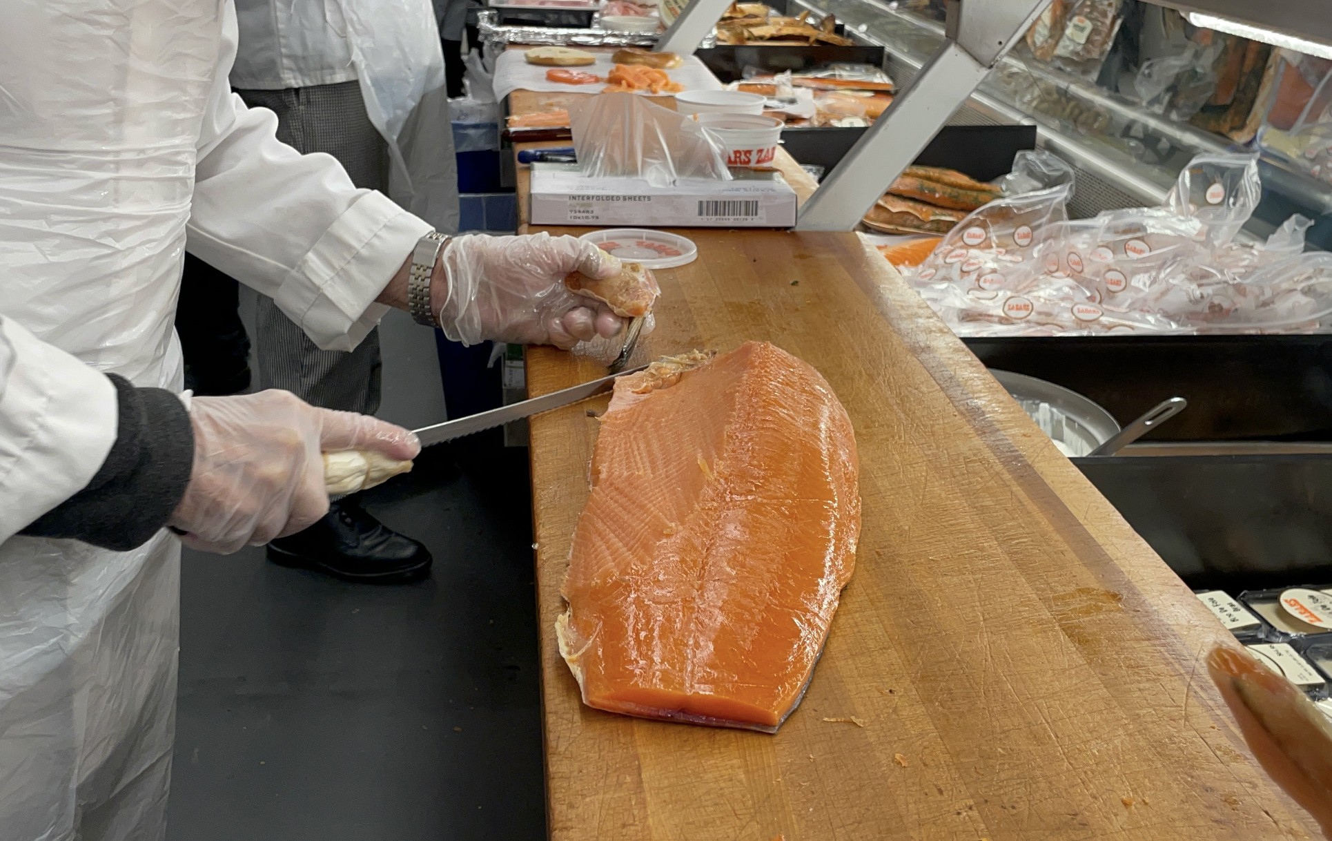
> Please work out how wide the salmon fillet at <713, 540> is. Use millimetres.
roughly 200 millimetres
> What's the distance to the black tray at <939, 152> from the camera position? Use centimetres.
roughly 192.8 centimetres
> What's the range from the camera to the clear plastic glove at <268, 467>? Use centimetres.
roughly 80.2 centimetres
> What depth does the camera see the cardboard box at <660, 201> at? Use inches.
roughly 56.9 inches
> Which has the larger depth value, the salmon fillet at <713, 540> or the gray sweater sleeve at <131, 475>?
the salmon fillet
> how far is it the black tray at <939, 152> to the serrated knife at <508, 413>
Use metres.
roughly 1.164 metres
